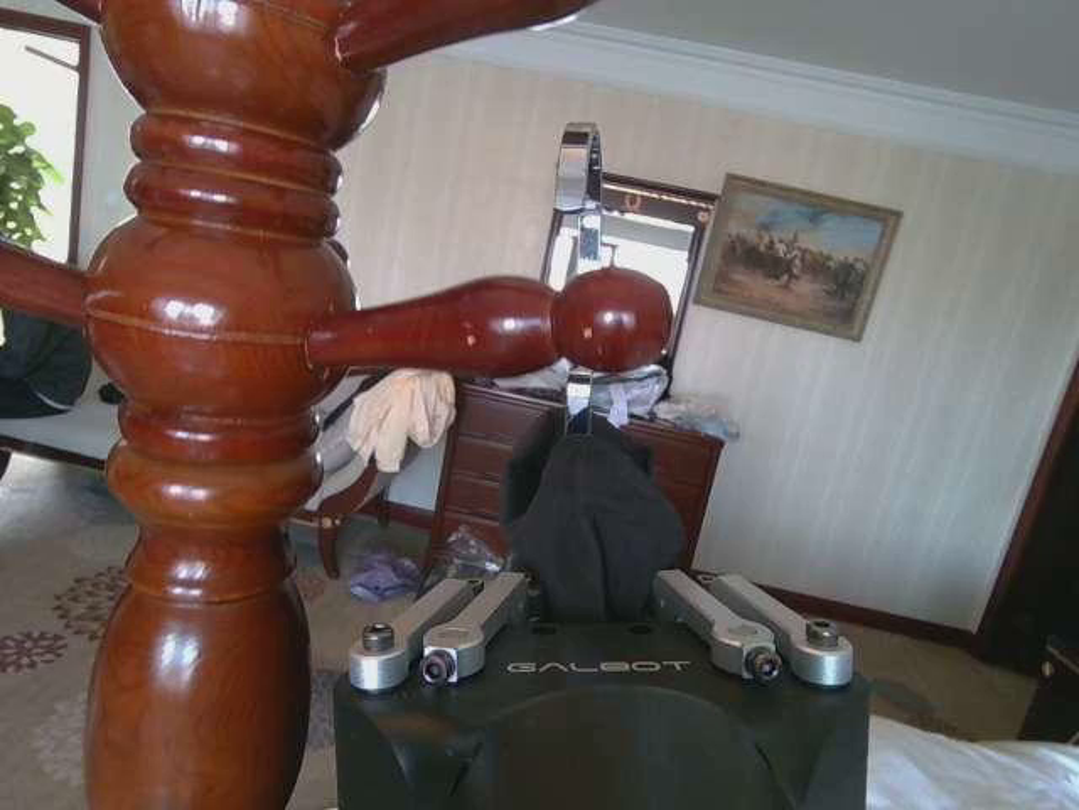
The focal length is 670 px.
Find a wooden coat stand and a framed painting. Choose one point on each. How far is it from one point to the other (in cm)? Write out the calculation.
Wooden coat stand: pixel (211, 304), depth: about 20.2 cm
Framed painting: pixel (796, 257), depth: about 311.2 cm
Offset across the image: about 147.1 cm
Depth offset = 311.2 - 20.2 = 291.0 cm
Distance = sqrt(offset across the image^2 + depth offset^2) = sqrt(147.1^2 + 291.0^2) = 326.1 cm
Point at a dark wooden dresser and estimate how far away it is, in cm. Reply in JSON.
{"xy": [496, 417], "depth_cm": 288.0}
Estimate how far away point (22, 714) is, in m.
1.760
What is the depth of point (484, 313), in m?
0.185
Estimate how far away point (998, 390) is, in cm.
315.0
